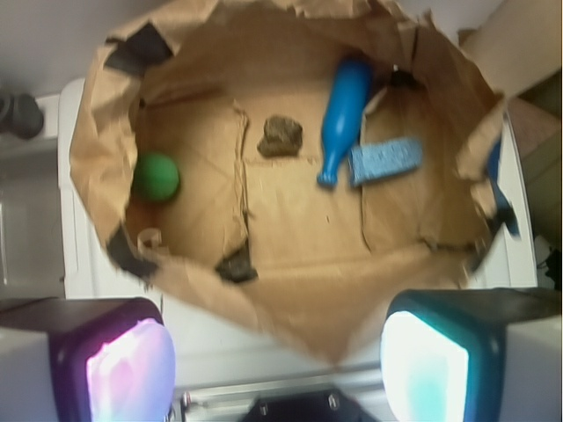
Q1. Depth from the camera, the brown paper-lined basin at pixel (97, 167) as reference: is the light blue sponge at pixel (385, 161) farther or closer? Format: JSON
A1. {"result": "farther"}

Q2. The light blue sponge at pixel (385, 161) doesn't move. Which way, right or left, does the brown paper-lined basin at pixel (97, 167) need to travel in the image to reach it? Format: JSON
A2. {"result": "right"}

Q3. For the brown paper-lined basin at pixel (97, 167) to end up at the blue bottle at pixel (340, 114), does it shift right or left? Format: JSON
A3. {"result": "right"}

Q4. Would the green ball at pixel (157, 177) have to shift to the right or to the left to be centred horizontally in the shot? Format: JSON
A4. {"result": "right"}

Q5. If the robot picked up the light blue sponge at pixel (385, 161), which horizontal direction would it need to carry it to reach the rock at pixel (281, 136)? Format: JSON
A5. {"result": "left"}

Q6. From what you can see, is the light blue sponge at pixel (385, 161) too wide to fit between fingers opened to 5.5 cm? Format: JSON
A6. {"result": false}

